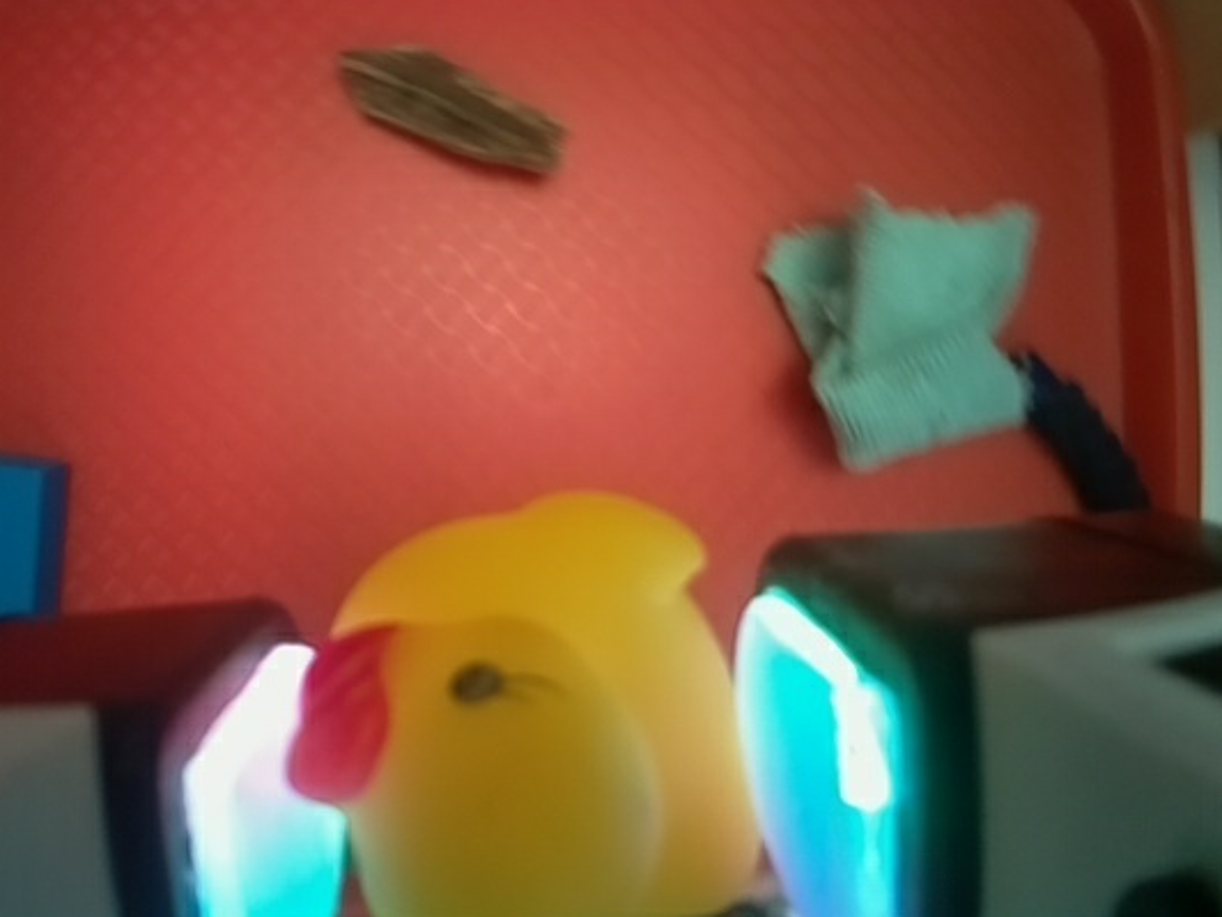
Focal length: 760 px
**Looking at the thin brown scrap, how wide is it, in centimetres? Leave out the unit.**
2.2

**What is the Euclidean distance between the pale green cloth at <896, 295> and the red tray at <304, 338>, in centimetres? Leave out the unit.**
16.3

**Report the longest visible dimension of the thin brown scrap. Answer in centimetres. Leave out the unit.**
6.5

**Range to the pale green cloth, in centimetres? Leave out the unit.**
20.1

